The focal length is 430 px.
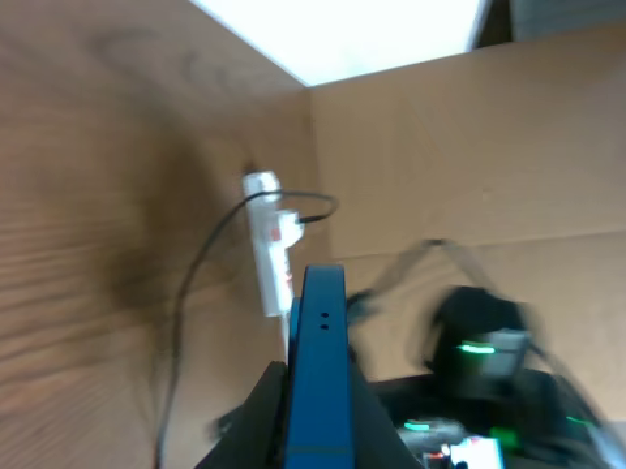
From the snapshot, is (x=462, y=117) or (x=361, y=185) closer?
(x=462, y=117)

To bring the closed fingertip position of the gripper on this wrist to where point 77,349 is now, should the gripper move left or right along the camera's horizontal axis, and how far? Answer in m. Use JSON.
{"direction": "left", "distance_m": 0.164}

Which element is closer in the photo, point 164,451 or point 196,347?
point 164,451

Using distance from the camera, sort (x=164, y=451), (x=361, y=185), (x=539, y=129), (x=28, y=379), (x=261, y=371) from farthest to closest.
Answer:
1. (x=361, y=185)
2. (x=539, y=129)
3. (x=261, y=371)
4. (x=164, y=451)
5. (x=28, y=379)

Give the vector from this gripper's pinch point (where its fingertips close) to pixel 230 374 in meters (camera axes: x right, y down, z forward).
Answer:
(-0.097, 0.130, 0.402)

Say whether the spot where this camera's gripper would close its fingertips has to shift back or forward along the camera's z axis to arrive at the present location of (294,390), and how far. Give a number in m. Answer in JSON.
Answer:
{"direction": "back", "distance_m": 0.022}

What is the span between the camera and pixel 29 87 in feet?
0.918

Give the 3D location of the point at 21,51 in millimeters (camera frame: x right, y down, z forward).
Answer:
(-191, -120, 278)

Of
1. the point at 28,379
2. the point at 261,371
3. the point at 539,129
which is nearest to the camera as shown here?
the point at 28,379

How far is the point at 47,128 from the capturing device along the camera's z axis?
0.290 meters

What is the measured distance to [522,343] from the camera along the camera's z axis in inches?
11.07

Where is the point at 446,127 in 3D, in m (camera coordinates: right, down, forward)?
(0.288, -0.232, 0.907)

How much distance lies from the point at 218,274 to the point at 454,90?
0.669 m

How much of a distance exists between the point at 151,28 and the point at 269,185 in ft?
0.809

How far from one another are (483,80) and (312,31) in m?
0.415

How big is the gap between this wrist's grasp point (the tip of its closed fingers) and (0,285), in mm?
237

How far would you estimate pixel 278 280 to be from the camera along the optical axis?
0.607m

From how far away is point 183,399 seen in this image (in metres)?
0.402

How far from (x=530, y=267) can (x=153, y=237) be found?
0.792 m

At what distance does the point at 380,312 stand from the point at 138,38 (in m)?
0.776

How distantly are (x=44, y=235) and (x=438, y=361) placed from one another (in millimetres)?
280

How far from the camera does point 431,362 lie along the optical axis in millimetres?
304

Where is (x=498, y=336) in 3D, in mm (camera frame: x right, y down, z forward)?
(124, 68, 279)

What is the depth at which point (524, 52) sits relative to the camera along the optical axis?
84.0 cm

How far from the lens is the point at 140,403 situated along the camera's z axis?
348 mm

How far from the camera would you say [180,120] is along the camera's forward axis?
456mm

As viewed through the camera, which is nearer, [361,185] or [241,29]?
[241,29]
